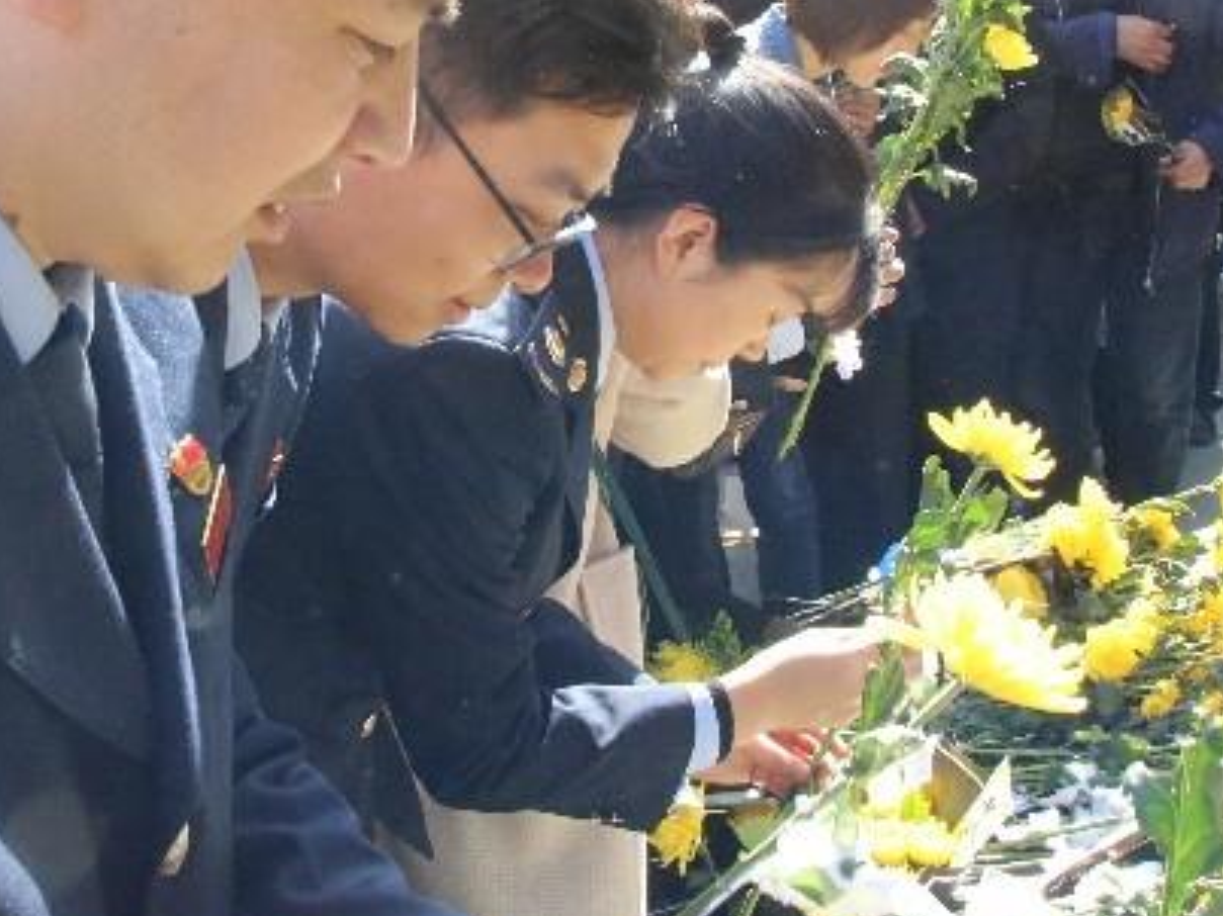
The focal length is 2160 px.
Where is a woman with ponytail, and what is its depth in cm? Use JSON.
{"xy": [532, 550], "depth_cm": 186.5}
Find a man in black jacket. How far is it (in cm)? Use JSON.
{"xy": [1178, 204], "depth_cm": 444.9}
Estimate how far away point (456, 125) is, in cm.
174.6
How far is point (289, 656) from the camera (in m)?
1.82
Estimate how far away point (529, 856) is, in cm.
191.9
